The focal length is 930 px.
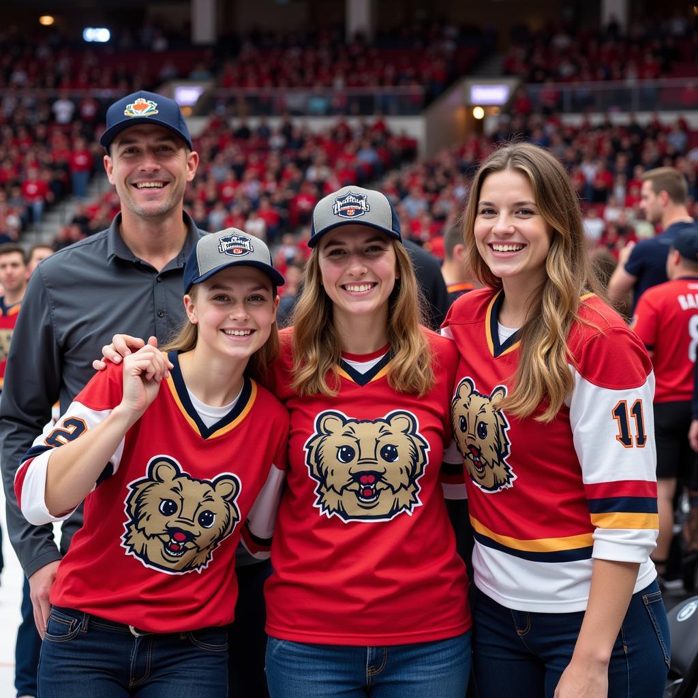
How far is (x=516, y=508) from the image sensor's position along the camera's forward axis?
2.11 m

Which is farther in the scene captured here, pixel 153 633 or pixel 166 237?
pixel 166 237

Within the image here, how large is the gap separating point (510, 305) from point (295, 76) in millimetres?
23924

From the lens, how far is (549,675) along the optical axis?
2.08 metres

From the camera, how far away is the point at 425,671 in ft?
6.93

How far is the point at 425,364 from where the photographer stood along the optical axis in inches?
87.8

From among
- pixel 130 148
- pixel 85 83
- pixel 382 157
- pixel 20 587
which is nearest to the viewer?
pixel 130 148

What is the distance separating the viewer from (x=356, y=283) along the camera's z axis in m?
2.25

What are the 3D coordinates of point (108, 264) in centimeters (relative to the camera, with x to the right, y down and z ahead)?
(-68, -24, 263)

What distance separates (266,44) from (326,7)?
465cm

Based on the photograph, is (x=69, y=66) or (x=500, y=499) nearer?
(x=500, y=499)

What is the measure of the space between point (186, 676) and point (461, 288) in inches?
108

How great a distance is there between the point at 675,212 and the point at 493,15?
84.3 feet

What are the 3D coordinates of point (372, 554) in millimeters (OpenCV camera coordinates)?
(53, 467, 2123)

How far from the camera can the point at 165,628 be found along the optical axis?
210cm

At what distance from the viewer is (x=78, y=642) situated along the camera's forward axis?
2.11 meters

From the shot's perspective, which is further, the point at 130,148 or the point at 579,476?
the point at 130,148

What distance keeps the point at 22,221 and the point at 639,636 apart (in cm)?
1815

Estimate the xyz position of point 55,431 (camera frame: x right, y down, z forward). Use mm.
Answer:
(-659, 185, 2100)

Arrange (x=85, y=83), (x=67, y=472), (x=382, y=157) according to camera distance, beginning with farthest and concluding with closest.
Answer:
(x=85, y=83), (x=382, y=157), (x=67, y=472)

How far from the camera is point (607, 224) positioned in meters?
13.3

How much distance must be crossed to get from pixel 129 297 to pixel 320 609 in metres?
1.04

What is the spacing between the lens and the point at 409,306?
231 centimetres
